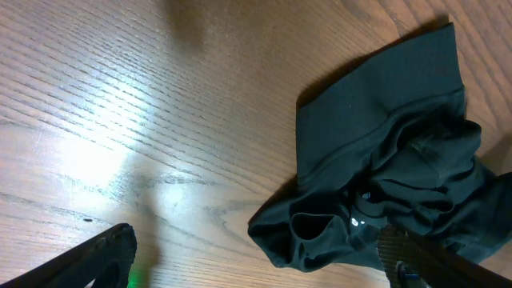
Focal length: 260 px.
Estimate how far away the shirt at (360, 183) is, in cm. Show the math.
Actual span ~ 25.3 cm
Endpoints: (248, 228), (480, 136)
Span in the image = sqrt((480 - 248)**2 + (228 - 136)**2) = 250 px
Depth = focal length * actual span / span in the image = 260 * 25.3 / 250 = 26.3 cm
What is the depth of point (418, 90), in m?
0.24
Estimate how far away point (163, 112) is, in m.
0.20
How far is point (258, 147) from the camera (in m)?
0.24
